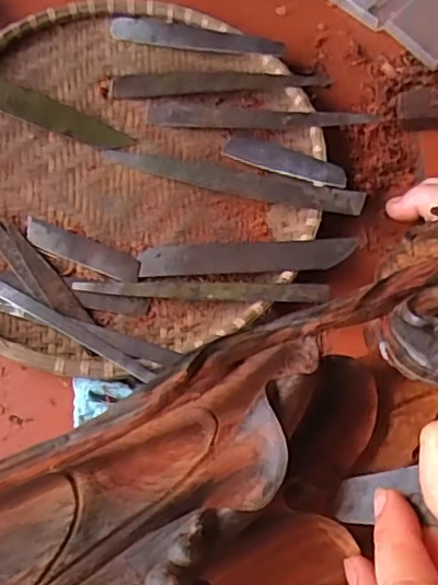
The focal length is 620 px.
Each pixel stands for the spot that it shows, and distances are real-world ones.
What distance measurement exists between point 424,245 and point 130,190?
299 mm

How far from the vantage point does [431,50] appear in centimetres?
57.7

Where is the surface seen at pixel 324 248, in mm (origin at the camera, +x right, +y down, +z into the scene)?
(81, -33, 475)

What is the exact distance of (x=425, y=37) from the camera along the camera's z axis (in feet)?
1.918

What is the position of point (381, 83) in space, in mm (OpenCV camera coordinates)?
(145, -184, 567)

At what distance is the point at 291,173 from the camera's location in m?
0.515

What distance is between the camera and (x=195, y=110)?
550 mm

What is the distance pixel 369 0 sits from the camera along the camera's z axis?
60.5 cm

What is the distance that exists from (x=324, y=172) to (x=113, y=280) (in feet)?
0.621

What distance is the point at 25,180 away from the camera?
1.774 feet

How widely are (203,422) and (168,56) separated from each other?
441 millimetres

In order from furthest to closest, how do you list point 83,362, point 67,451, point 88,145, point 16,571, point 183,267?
point 88,145
point 183,267
point 83,362
point 67,451
point 16,571

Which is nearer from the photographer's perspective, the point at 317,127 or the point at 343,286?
the point at 343,286

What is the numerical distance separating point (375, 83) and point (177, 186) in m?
0.202

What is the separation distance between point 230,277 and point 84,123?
19.2 cm

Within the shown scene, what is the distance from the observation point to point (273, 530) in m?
0.206

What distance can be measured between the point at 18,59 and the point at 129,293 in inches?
10.12

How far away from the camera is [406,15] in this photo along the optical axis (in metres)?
0.597

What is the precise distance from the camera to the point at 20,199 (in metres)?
0.534

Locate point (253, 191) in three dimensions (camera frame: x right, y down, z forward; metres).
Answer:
(0.028, -0.081, 0.509)

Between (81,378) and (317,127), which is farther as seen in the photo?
(317,127)

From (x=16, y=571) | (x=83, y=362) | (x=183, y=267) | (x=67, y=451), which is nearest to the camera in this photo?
(x=16, y=571)

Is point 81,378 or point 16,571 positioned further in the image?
point 81,378
